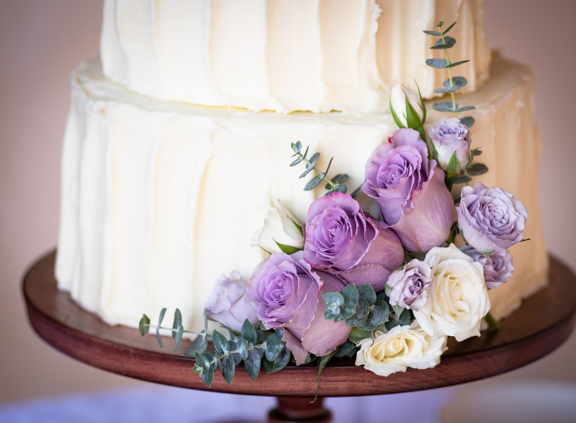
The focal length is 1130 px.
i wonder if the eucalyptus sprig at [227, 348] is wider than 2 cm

yes

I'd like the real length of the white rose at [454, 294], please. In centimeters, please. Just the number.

4.6

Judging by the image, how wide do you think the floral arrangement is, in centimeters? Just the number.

17.5

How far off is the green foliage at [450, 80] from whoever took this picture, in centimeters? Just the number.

59.5

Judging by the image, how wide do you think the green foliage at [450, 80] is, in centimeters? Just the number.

2.2

